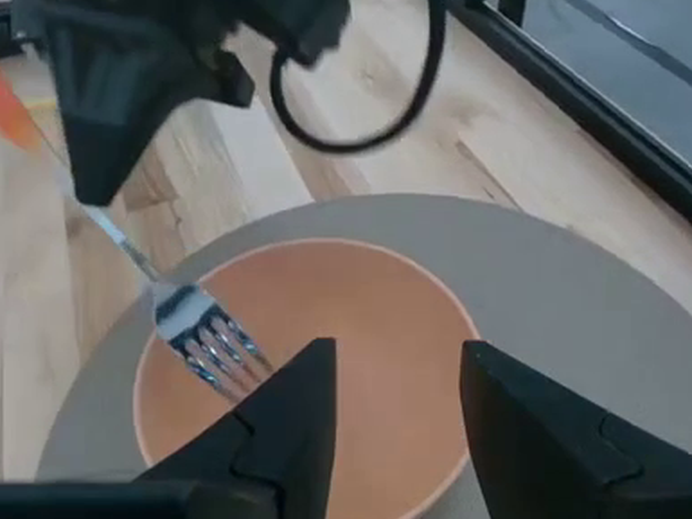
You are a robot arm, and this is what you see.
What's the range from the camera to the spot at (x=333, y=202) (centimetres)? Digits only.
41.8

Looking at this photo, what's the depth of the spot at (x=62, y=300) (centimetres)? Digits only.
37.3

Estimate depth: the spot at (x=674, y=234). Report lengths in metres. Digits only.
0.381

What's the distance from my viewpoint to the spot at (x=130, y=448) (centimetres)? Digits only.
30.0

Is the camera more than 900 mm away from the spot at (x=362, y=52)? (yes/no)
No.

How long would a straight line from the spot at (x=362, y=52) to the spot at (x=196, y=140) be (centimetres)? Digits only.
19.1

